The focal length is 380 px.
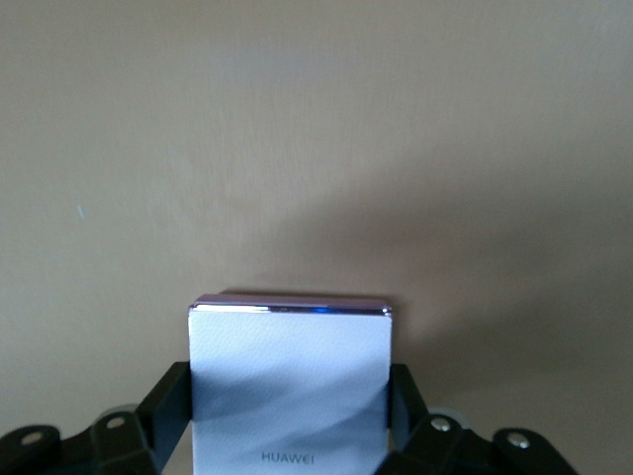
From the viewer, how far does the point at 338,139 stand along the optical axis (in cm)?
14.7

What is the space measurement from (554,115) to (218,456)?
0.176 metres

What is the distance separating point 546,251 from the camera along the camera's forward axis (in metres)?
0.142

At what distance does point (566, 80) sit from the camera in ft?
0.450

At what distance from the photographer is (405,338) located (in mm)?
151

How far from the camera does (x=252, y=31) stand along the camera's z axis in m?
0.148

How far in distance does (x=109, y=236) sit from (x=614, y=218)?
198mm

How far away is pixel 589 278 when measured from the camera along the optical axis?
14.1 cm

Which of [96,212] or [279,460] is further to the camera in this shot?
[96,212]

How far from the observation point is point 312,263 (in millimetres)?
152

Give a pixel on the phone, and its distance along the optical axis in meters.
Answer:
(289,381), 0.140 meters

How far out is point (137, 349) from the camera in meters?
0.163

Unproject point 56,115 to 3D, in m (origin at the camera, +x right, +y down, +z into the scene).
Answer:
(-0.110, -0.052, 0.159)

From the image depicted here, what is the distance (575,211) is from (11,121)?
230 mm

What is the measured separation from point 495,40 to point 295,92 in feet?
0.249

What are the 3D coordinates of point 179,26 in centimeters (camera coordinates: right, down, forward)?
(-5.5, -8.5, 15.1)
